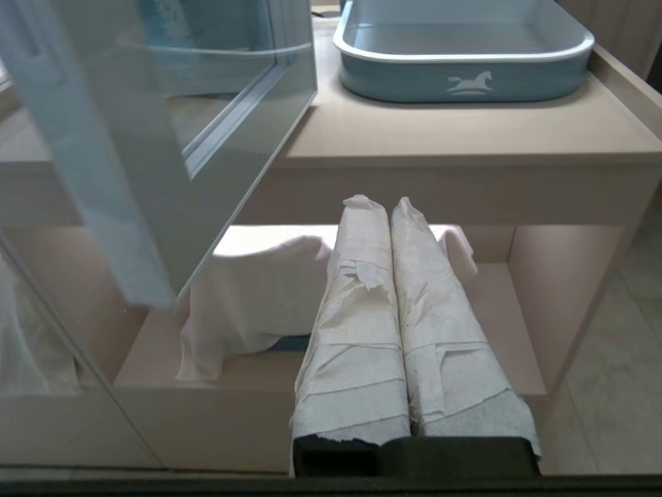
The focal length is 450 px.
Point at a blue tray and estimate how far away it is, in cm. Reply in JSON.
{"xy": [465, 66], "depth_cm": 54.7}
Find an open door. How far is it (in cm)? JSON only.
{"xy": [84, 138], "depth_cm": 22.5}
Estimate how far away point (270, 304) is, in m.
0.811
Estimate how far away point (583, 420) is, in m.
1.188
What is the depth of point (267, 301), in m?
0.807
